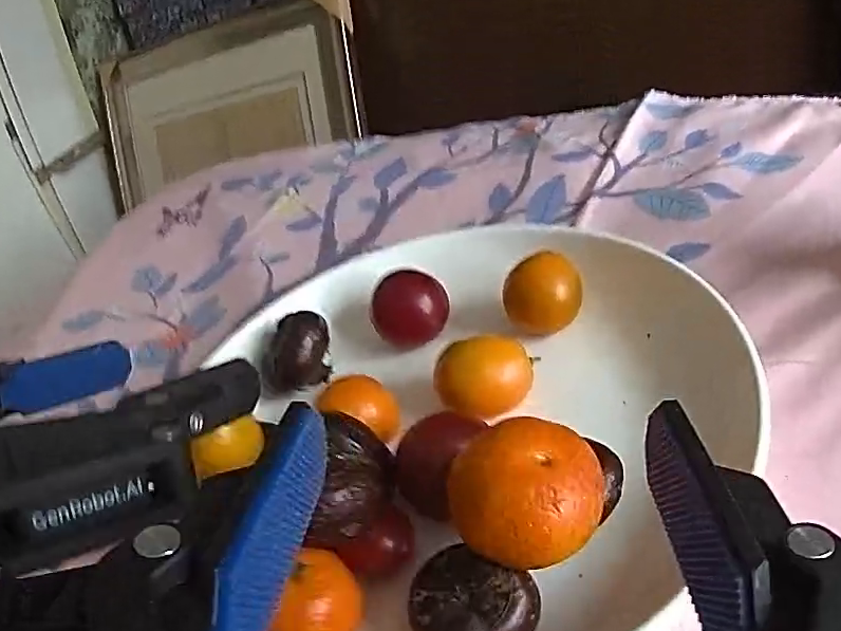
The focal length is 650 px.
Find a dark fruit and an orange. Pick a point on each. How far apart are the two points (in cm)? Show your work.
Dark fruit: at (474, 609), depth ≈ 17.5 cm
Orange: at (527, 489), depth ≈ 16.9 cm
Offset in the image plane ≈ 4.6 cm
Depth offset = 17.5 − 16.9 = 0.6 cm
Straight-line distance = √(offset in the image plane² + depth offset²) = √(4.6² + 0.6²) = 4.6 cm
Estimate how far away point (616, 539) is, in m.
0.211
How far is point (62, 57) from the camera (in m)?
1.208
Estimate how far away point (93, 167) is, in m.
1.319
